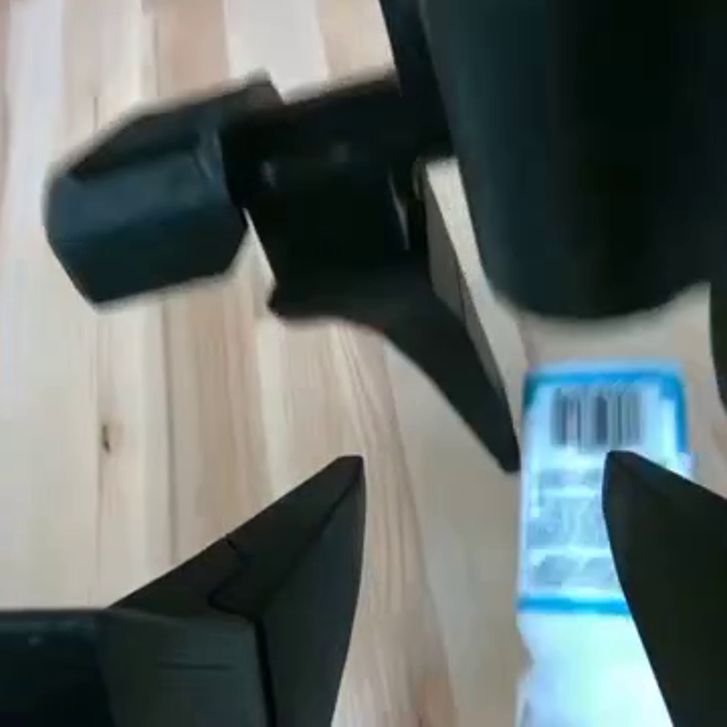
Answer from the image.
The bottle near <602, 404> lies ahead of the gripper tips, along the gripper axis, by 4.3 cm.
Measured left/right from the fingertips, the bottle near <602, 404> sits 3.1 cm right.
